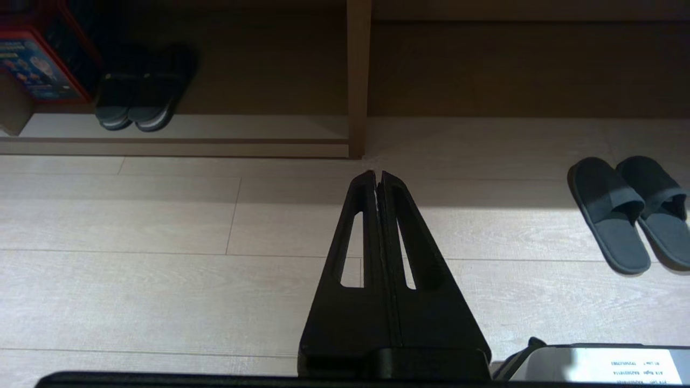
> Find the real distance, not the image one, between the slippers at pixel (628, 215) and point (623, 50).
(A) 124.8 centimeters
(B) 57.2 centimeters
B
> What is the depth value of the slippers at pixel (628, 215)?
(A) 75.2 centimeters
(B) 214.3 centimeters
(C) 44.5 centimeters
(D) 126.9 centimeters
A
> How much is the distance from point (558, 230) to point (100, 341)?
(A) 155.0 centimeters
(B) 97.1 centimeters
B
> Has point (29, 177) got more than 180 centimeters of space between it and the camera?
(A) Yes
(B) No
B
> How far is point (29, 177) from point (555, 151)?
(A) 130.3 centimeters
(B) 69.2 centimeters
(C) 245.3 centimeters
A
> Give me the depth of point (120, 279).
(A) 334.7 centimeters
(B) 34.1 centimeters
(C) 156.3 centimeters
(D) 73.0 centimeters
D
> In this photo, does point (623, 50) lie less than 48 centimeters from the point the shot was taken from?
(A) Yes
(B) No
B
